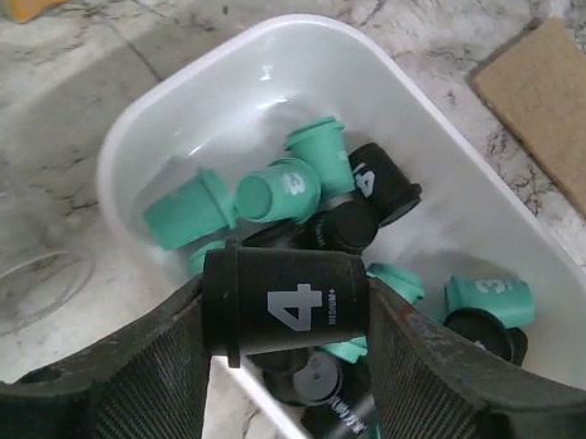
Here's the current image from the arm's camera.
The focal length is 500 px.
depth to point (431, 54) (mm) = 348
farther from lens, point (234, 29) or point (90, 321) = point (234, 29)
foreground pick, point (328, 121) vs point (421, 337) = point (421, 337)
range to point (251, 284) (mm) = 132
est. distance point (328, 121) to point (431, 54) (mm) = 126
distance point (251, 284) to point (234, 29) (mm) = 231
